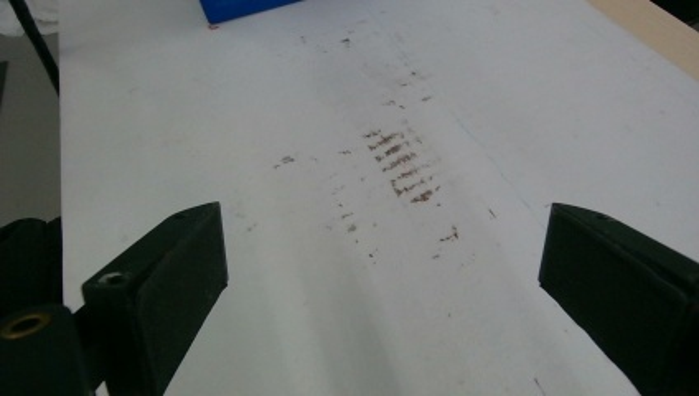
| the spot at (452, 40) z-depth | 335 millimetres. |
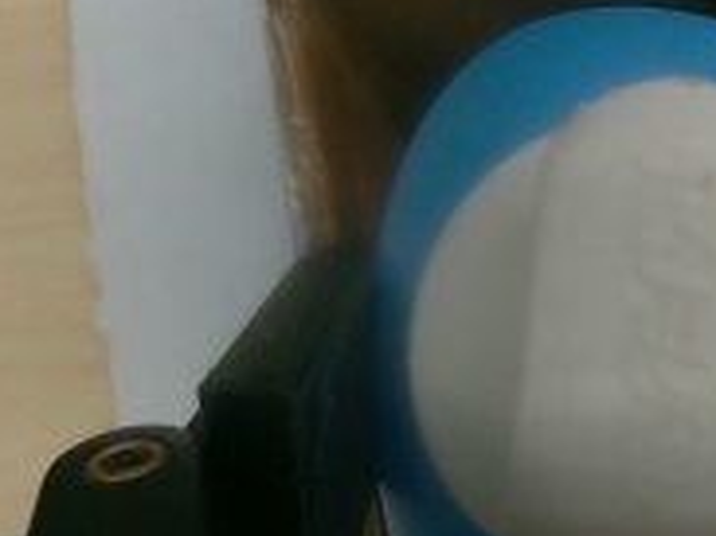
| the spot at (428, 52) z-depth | 189 millimetres. |
